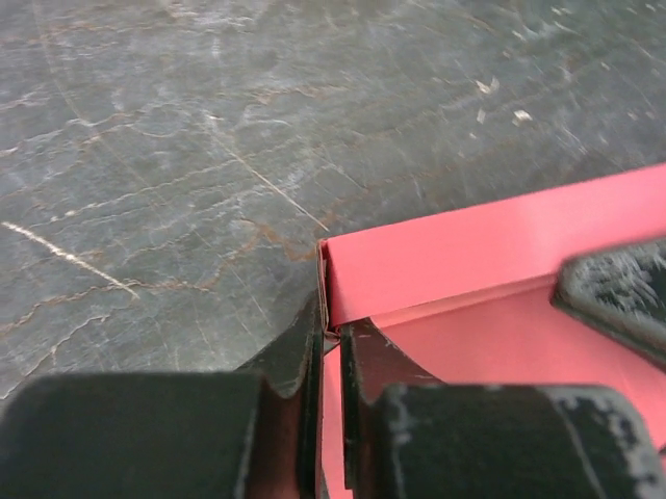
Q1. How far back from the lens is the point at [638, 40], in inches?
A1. Approximately 9.2 in.

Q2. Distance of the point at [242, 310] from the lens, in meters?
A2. 0.180 m from the camera.

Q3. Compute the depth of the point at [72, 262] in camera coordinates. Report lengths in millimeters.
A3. Its depth is about 178 mm.

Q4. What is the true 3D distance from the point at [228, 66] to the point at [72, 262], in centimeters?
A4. Best guess: 12.0 cm.

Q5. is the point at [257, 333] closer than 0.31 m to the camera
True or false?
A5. true

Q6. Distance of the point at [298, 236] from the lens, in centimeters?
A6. Maybe 19.0 cm.

